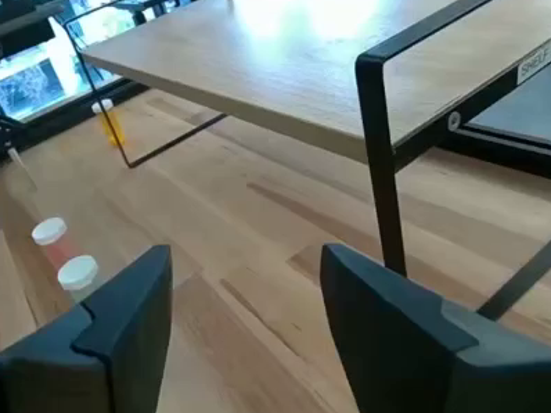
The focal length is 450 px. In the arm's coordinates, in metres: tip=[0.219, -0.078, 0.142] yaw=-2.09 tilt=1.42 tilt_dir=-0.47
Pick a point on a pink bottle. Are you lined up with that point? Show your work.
Pink bottle: at (50, 233)
Where the gripper would land if lowered vertically: below the image
Error right in the image ≈ -0.170 m
Error up in the image ≈ 0.199 m
Image right, in the arm's axes = (cos(yaw), sin(yaw)) = (cos(-2.09), sin(-2.09)) = (-0.496, -0.868)
Image up, in the arm's axes = (-sin(yaw), cos(yaw)) = (0.868, -0.496)
Move = error right · image right + error up · image up = -0.170 · (-0.496, -0.868) + 0.199 · (0.868, -0.496) = (0.257, 0.049) m
Goal = tip + move = (0.219, -0.078) + (0.257, 0.049) = (0.476, -0.029) m
Length of the move = √(0.257² + 0.049²) = 0.262 m
Lined up (within 0.02 m)? 0.262 ≥ 0.02, so no
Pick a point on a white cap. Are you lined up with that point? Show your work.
White cap: at (78, 273)
Where the gripper would land if lowered vertically: below the image
Error right in the image ≈ -0.130 m
Error up in the image ≈ 0.140 m
Image right, in the arm's axes = (cos(yaw), sin(yaw)) = (cos(-2.09), sin(-2.09)) = (-0.496, -0.868)
Image up, in the arm's axes = (-sin(yaw), cos(yaw)) = (0.868, -0.496)
Move = error right · image right + error up · image up = -0.130 · (-0.496, -0.868) + 0.140 · (0.868, -0.496) = (0.186, 0.043) m
Goal = tip + move = (0.219, -0.078) + (0.186, 0.043) = (0.405, -0.035) m
Length of the move = √(0.186² + 0.043²) = 0.191 m
Lined up (within 0.02 m)? 0.191 ≥ 0.02, so no
